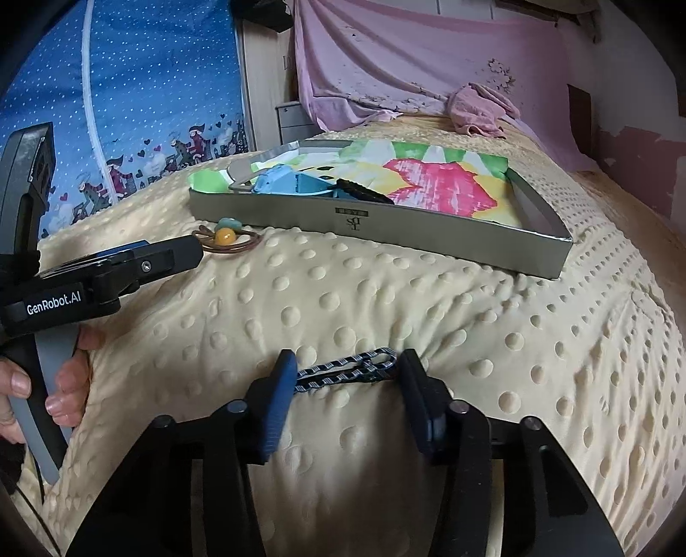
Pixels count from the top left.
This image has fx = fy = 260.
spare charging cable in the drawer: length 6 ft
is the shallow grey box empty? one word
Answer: No
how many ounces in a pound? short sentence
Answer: There are 16 ounces in a pound.
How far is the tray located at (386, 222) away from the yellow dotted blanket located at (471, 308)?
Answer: 8.0 cm
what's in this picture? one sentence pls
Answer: Gripper jaws hold a patterned cord over a bumpy cream bedspread, with a shallow box of colorful items behind it and a second hand-held gripper at the left.
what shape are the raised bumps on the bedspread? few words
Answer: Round dots
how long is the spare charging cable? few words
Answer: 6 ft
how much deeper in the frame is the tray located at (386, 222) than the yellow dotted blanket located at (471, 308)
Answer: 4.2 cm
